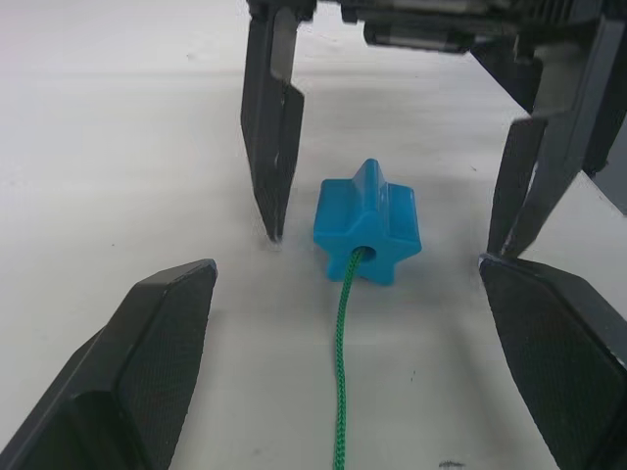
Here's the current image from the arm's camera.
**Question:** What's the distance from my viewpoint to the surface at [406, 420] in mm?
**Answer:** 89 millimetres

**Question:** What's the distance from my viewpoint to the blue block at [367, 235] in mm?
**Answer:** 103 millimetres

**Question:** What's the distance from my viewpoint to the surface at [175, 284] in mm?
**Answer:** 75 millimetres

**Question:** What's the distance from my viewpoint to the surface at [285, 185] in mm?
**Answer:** 122 millimetres

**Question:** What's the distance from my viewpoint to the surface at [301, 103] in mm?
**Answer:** 123 millimetres

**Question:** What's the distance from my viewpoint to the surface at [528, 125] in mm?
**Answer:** 100 millimetres

